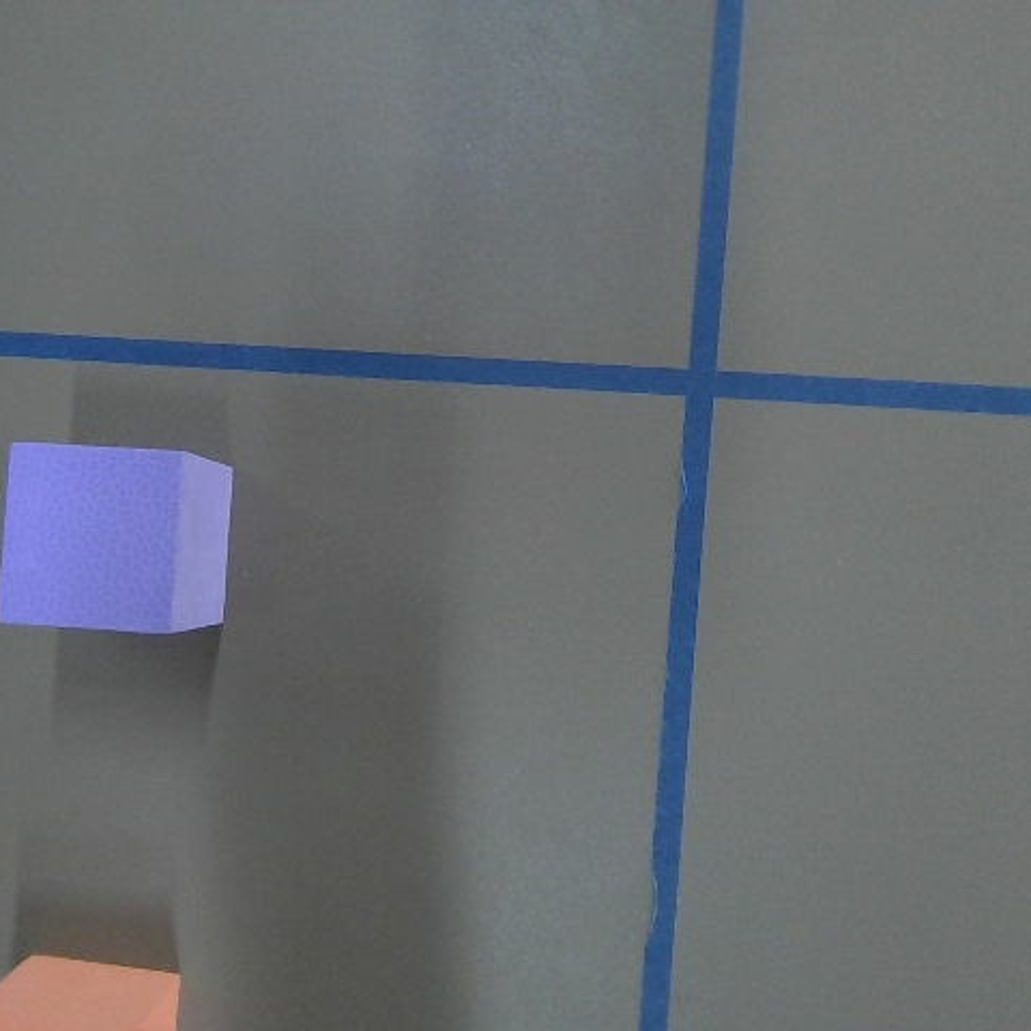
1. What's the actual width across the purple block at (117, 531)?
(a) 0.345 metres
(b) 0.164 metres
(c) 0.078 metres
c
2. I want to know how far the purple block at (117, 531) is from the camera.
(a) 0.326 metres
(b) 0.224 metres
a
